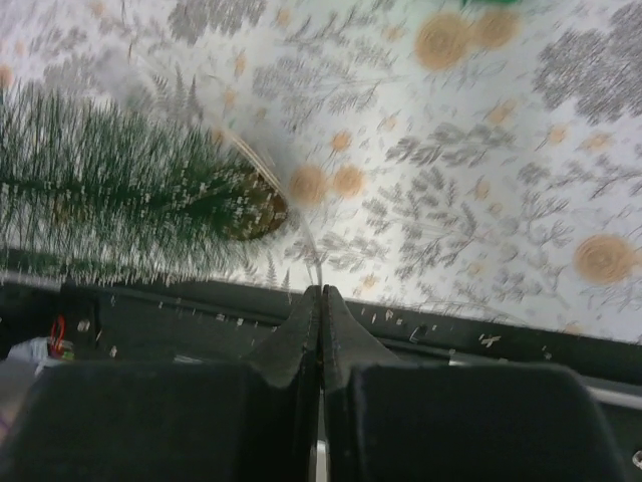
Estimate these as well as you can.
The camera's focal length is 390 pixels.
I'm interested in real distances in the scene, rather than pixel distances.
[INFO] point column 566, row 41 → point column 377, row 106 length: 15.2 centimetres
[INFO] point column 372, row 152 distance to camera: 36.2 centimetres
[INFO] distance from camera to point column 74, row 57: 47.4 centimetres
